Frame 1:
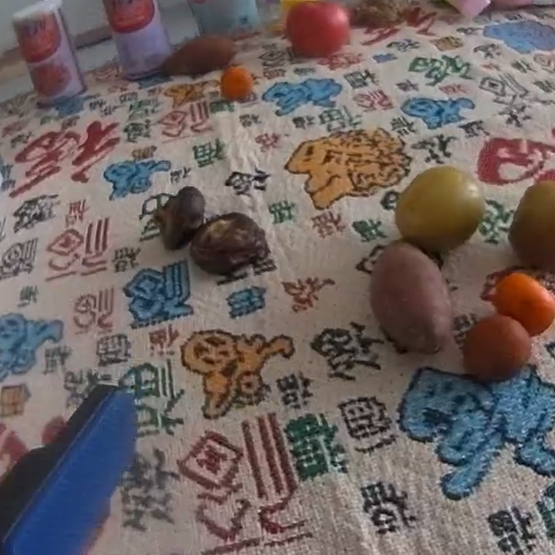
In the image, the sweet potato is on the right.
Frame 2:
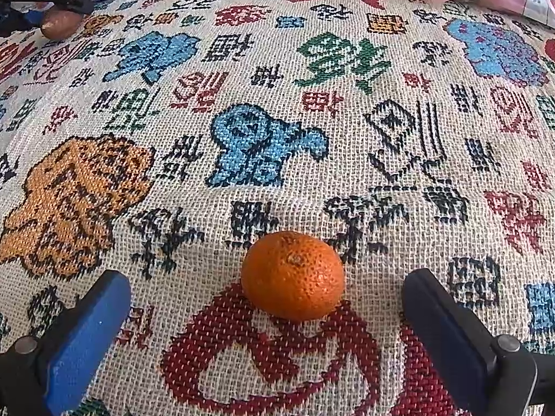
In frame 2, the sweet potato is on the left.
